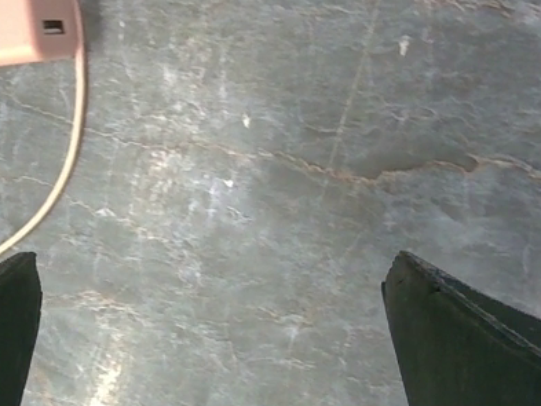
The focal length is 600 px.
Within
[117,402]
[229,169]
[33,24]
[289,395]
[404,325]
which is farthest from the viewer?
[117,402]

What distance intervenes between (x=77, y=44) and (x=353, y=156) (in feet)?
0.358

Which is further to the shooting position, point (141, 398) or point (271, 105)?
point (141, 398)

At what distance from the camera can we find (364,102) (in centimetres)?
19.8

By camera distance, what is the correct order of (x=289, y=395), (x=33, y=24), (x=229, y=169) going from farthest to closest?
(x=289, y=395) → (x=229, y=169) → (x=33, y=24)

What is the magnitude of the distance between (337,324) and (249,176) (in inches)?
2.50

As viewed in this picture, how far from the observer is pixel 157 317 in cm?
24.3

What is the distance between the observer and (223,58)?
20.6 cm

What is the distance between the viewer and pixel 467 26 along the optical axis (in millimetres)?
184

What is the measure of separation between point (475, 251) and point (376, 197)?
36mm

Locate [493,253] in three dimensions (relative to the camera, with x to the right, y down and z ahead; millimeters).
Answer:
(73, 17, 202)

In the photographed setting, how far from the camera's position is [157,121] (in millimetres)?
219

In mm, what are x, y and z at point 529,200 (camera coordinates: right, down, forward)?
(81, -1, 194)

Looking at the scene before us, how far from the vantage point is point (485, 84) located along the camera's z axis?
0.188 meters

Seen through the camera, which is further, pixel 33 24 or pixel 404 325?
pixel 33 24

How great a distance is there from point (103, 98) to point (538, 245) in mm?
160

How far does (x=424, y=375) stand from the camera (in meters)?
0.124

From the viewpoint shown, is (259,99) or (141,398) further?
(141,398)

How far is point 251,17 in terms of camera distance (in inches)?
7.85

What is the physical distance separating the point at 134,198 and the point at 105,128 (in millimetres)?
29

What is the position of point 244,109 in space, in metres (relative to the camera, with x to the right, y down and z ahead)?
(-0.010, -0.033, 0.209)

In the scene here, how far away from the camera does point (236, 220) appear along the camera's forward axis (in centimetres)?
22.2

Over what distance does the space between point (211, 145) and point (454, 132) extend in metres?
0.083
